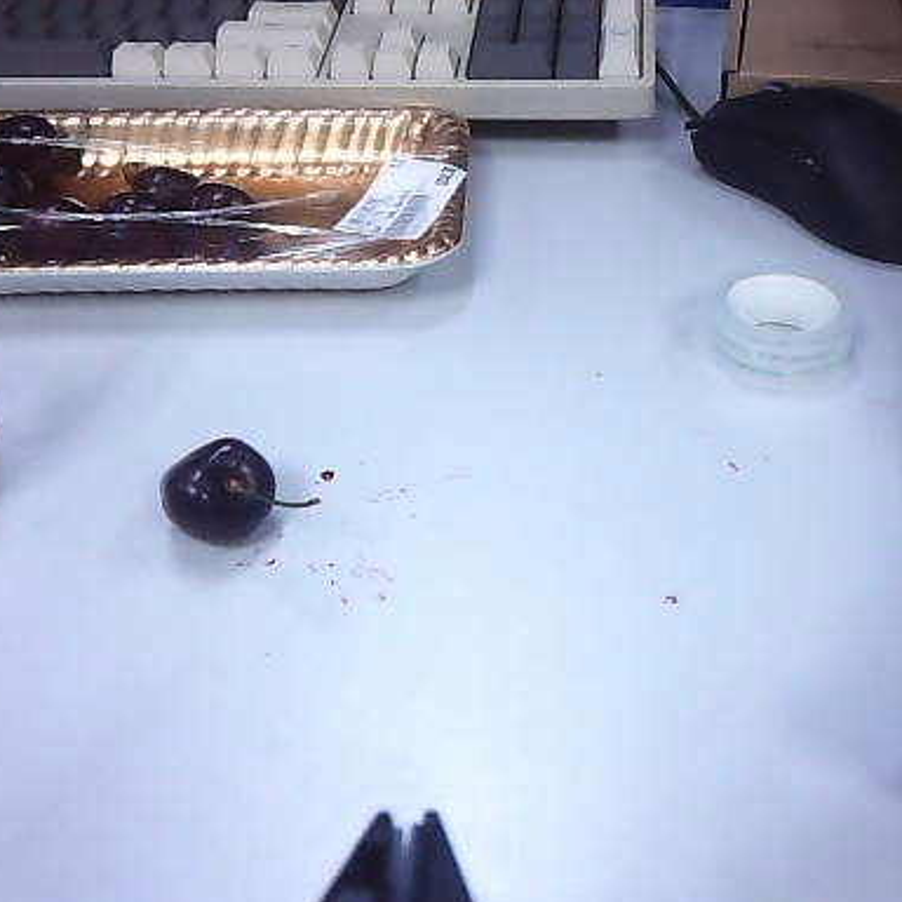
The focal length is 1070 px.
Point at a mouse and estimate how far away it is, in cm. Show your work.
Position in the image: (837, 160)
Edges: (806, 230), (879, 104)
Span in pixels = √((879 - 806)² + (230 - 104)²) = 146 px
Physical span ≈ 5.7 cm
Distance from the camera = focal length · physical span / span in pixels = 1070 · 5.7 / 146 = 41.8 cm
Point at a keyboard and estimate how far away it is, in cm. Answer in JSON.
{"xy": [515, 27], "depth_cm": 50.2}
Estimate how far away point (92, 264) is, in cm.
37.3
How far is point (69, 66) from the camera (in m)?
0.494
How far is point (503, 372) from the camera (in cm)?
35.7
